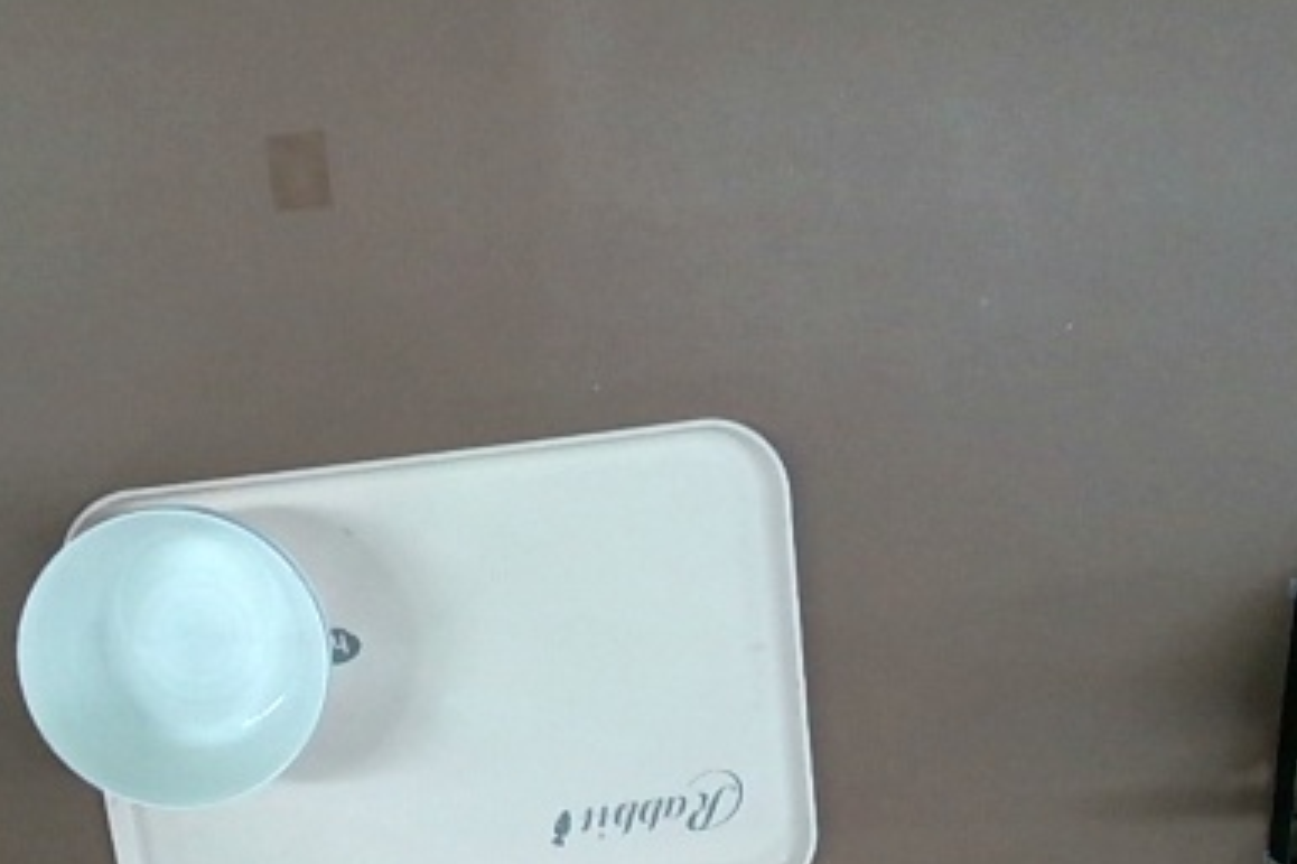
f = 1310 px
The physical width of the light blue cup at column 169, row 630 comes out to 12.1 centimetres.
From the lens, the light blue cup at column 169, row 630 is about 54.3 centimetres away.
